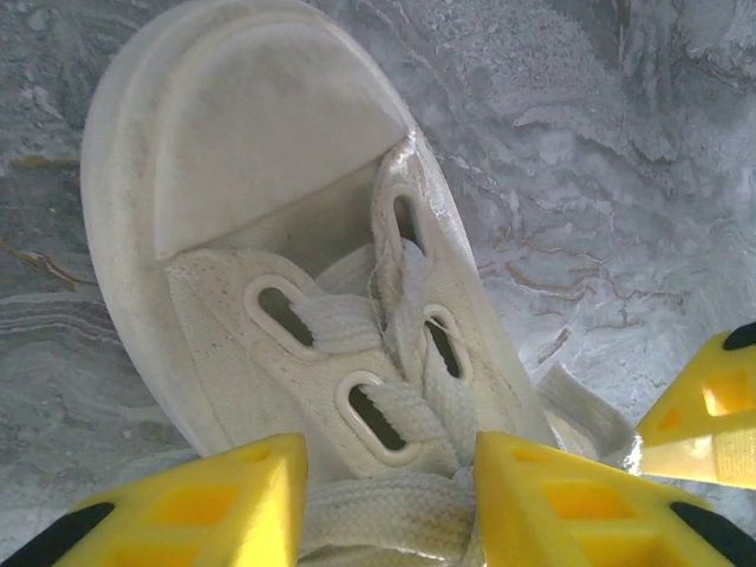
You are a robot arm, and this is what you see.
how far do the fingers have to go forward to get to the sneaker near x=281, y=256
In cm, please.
Looks like 2.9cm.
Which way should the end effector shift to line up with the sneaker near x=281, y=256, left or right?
Should be left.
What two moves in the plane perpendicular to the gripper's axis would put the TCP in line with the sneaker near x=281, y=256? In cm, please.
The gripper should go 2.5cm to the left and 3.2cm up.
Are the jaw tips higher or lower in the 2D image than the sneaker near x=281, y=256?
In the 2D image, the jaw tips appear lower than the sneaker near x=281, y=256.
